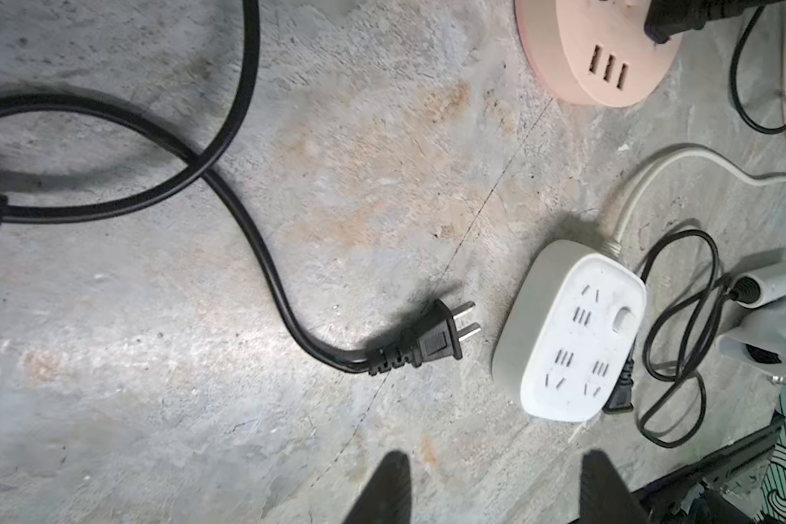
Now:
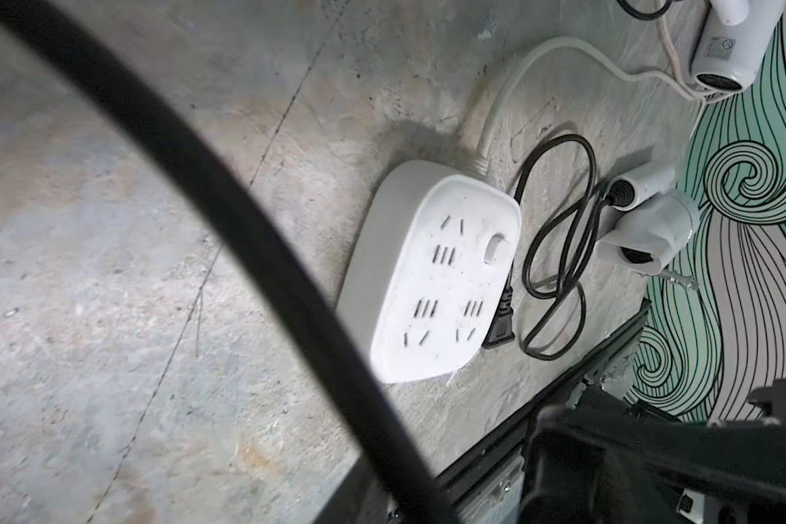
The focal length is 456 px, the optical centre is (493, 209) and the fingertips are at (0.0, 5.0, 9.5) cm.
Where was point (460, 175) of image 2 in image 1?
[598, 254]
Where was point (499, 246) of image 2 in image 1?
[625, 317]
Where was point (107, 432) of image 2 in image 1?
[357, 400]
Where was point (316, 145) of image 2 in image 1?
[500, 223]
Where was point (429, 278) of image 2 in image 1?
[569, 333]
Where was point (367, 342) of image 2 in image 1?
[519, 374]
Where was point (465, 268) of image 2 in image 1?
[597, 331]
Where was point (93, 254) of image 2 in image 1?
[375, 279]
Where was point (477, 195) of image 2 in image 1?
[611, 272]
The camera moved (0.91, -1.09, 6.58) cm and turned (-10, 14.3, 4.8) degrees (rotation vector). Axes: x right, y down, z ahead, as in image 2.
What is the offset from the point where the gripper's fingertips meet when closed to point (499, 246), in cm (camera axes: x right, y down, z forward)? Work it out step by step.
Match in image 1: (625, 317)
Lens distortion: small, but non-square pixels can throw off triangulation
Depth ≈ 24.3 cm
Right of the camera ≈ 0.3 cm
Down from the camera ≈ 1.8 cm
From the fingertips = (right, down, depth) - fingertips = (0.3, 1.8, 24.3) - (0.0, 5.0, 9.5) = (0.3, -3.2, 14.8) cm
Between the fingers? no
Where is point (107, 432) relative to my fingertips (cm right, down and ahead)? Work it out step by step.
Match in image 1: (357, 400)
Lens distortion: small
Corrected for the turn = (357, 400) rotated by (10, -14.3, -4.8) degrees = (248, 342)
Shift in x = 248 - 107 = 141 px
Pixels from centre = 248 - 493 = -245 px
Depth = (focal length × move right - pixels from centre × move ahead) / shift = (456 × 0.91 - (-245) × 6.58) / 141 = (414.96 - (-1612.1)) / 141 = 2027.06 / 141 = 14.4 cm
Right of the camera ≈ -12.2 cm
Down from the camera ≈ 6.6 cm
From the fingertips = (right, down, depth) - fingertips = (-12.2, 6.6, 14.4) - (0.0, 5.0, 9.5) = (-12.2, 1.6, 4.9) cm
Between the fingers? no
